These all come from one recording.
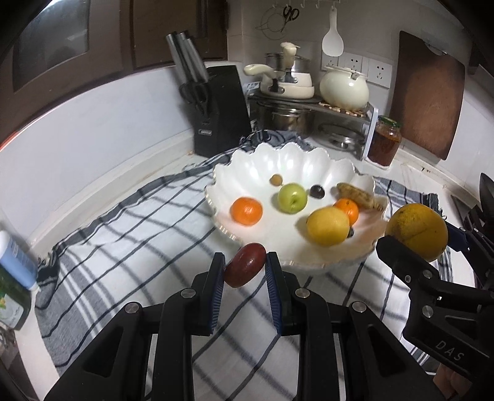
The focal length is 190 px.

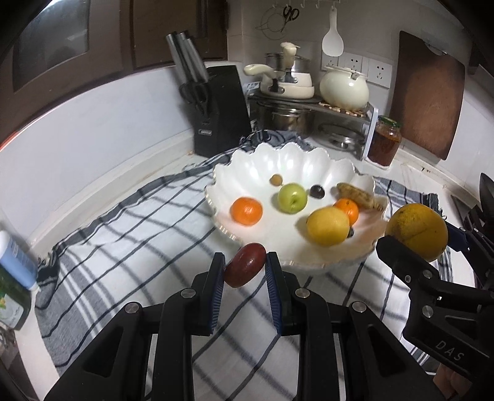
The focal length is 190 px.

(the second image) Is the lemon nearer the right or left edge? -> right
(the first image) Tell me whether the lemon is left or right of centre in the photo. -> right
